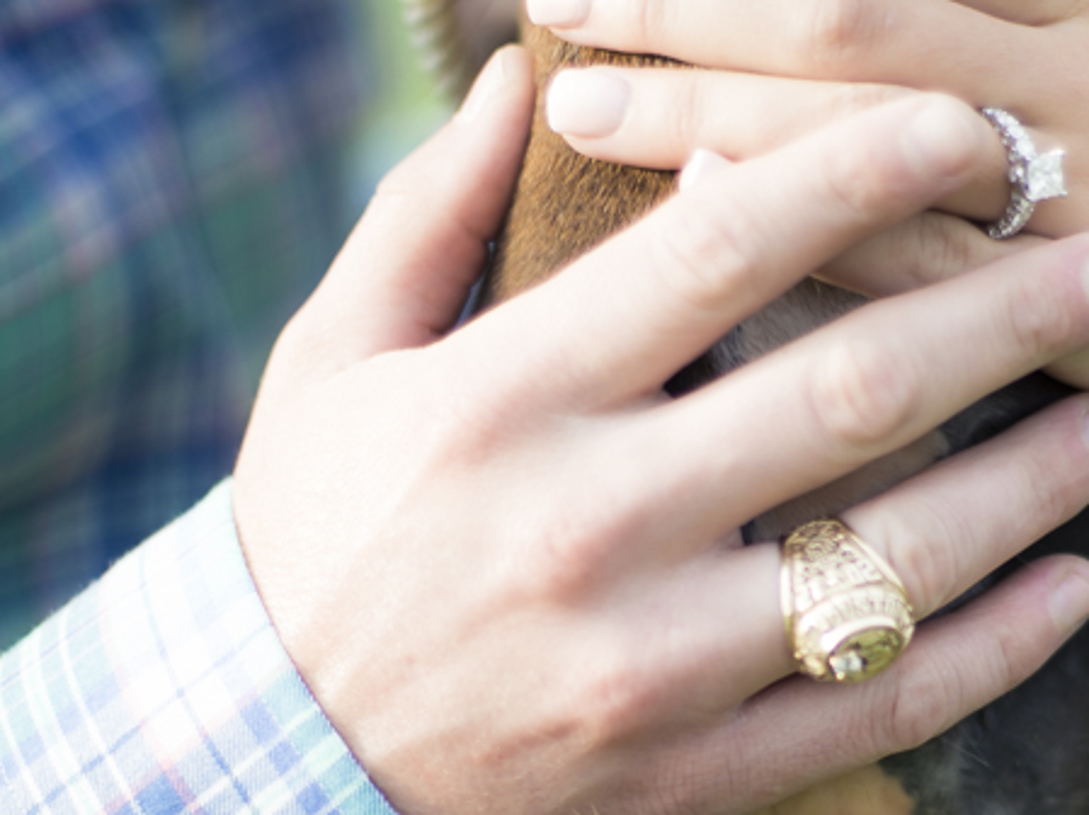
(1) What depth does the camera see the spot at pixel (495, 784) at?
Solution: Maybe 0.471 m.
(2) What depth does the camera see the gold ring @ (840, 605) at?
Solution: Maybe 0.451 m.
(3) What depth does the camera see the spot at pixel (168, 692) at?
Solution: Maybe 0.489 m.
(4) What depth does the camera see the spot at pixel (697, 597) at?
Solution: Maybe 0.455 m.
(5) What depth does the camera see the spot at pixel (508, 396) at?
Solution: Maybe 0.454 m.
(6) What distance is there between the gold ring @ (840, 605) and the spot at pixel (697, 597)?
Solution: It comes to 0.025 m.
